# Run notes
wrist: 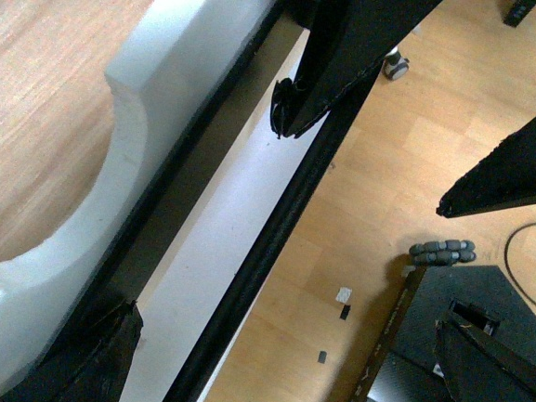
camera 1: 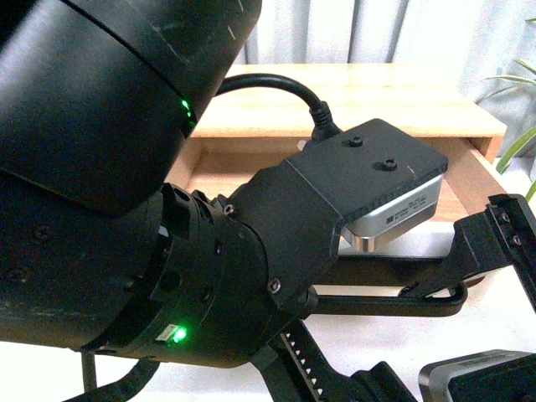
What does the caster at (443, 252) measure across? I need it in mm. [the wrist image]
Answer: I'd estimate 55 mm.
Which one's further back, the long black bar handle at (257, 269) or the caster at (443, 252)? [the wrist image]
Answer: Farther: the caster
